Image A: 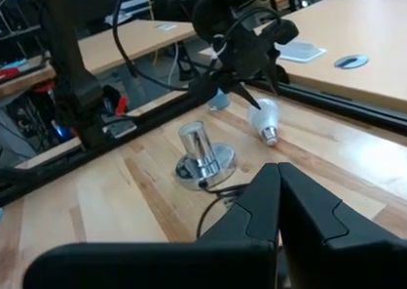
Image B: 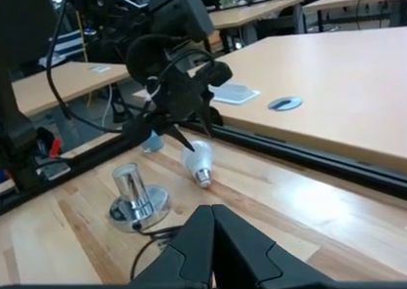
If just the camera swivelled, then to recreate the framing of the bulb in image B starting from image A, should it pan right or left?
right
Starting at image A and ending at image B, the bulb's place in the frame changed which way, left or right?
left
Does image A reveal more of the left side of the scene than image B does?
yes
